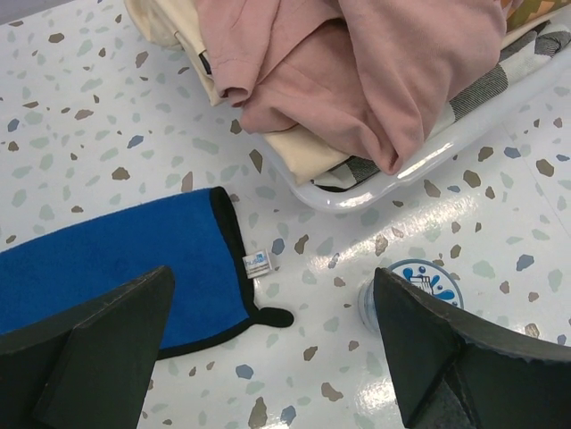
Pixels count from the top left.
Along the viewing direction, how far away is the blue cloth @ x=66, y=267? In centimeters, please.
32.9 cm.

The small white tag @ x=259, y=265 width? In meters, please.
0.023 m.

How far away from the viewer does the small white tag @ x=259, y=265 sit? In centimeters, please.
31.7 cm.

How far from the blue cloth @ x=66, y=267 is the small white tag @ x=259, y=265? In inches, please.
7.3 in.

